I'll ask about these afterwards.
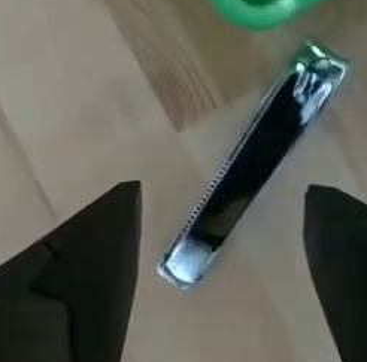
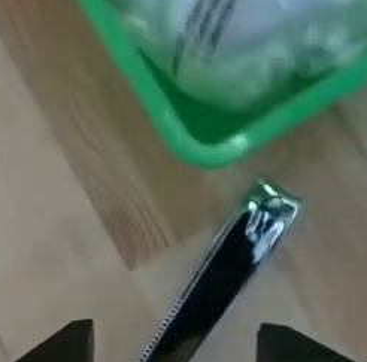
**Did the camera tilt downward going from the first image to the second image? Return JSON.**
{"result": "no"}

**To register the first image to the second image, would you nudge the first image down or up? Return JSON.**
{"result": "down"}

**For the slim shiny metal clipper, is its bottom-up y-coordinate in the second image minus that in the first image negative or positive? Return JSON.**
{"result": "negative"}

